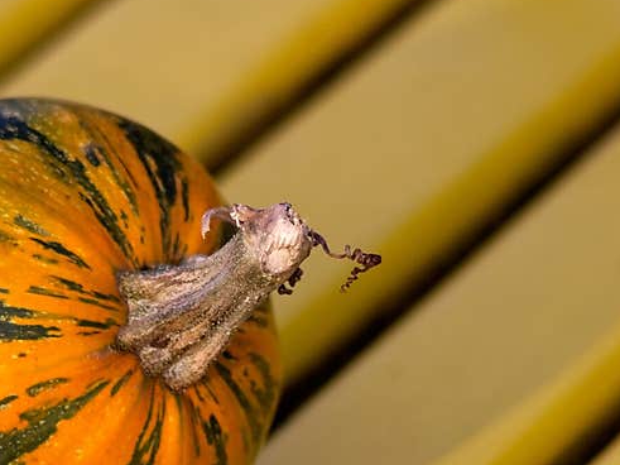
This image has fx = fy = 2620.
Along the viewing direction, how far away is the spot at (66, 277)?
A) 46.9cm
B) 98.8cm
A)
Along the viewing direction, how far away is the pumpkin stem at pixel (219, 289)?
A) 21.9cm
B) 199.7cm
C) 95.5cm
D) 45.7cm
D)
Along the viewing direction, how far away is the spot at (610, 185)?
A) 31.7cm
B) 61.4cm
B)
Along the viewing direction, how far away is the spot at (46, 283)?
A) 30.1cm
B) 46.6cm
B)
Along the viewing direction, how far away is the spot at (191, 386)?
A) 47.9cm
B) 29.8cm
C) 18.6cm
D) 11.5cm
A)
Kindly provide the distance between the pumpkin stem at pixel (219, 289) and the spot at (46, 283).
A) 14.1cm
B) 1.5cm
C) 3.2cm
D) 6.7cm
C)
